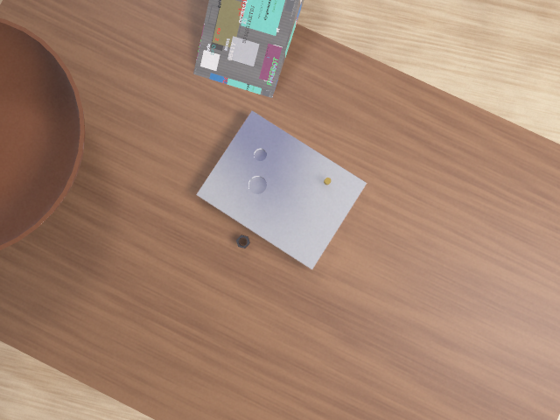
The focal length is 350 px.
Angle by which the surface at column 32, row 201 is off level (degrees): 30 degrees
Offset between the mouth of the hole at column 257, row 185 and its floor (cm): 0.4 cm
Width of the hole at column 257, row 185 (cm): 1.4 cm
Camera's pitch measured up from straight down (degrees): 4 degrees
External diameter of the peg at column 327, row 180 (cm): 0.5 cm
